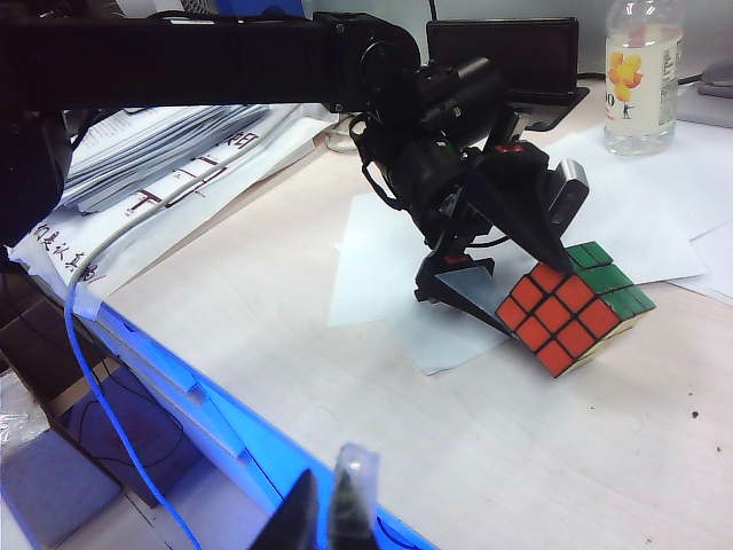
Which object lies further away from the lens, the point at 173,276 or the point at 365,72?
point at 173,276
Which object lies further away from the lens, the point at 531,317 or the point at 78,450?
point at 78,450
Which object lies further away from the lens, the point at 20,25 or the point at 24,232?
point at 24,232
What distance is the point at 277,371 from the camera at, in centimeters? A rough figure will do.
43
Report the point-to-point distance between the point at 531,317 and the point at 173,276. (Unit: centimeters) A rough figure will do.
40
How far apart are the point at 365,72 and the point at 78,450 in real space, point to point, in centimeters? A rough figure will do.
116
